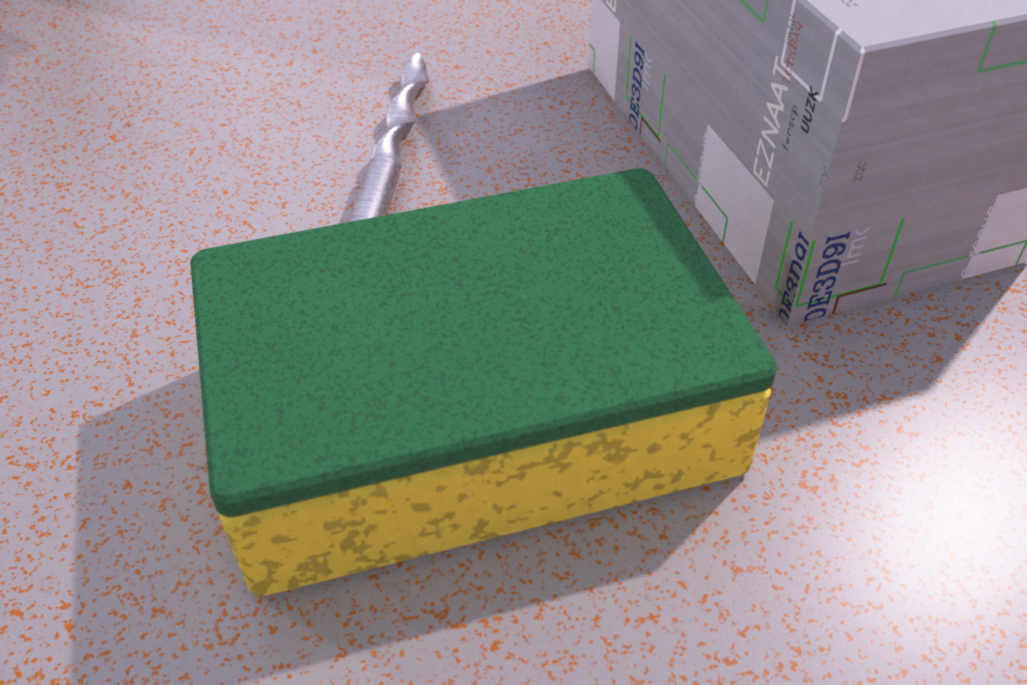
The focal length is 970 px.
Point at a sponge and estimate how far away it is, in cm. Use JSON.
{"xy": [465, 374], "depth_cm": 18.1}
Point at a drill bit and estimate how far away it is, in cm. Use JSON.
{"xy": [388, 147], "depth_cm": 27.8}
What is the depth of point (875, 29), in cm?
18.7
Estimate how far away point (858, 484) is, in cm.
20.3
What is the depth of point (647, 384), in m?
0.18
